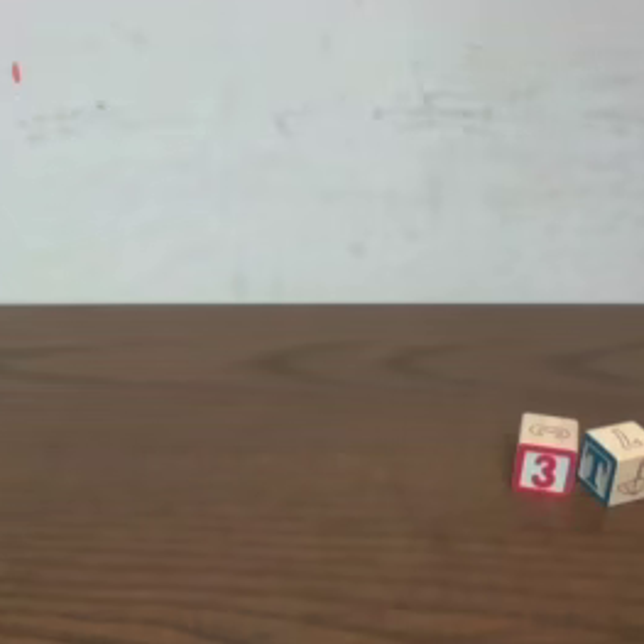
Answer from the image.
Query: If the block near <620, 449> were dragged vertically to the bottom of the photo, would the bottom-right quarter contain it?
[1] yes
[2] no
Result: [1]
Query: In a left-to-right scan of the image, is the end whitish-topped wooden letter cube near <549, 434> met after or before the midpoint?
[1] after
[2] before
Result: [1]
